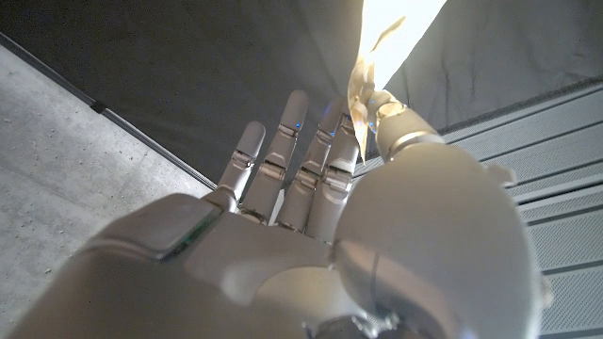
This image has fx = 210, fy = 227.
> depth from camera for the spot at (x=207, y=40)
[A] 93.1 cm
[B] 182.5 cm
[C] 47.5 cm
[C]
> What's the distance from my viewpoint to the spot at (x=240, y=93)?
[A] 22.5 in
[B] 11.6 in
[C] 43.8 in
[A]
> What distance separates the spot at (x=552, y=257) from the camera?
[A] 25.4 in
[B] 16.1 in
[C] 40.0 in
[C]
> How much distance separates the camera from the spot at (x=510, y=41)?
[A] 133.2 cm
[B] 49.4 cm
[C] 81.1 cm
[B]
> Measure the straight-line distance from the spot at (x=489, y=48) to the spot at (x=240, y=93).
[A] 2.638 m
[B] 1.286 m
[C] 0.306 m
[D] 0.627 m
[D]
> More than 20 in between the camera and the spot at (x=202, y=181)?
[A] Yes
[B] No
[A]
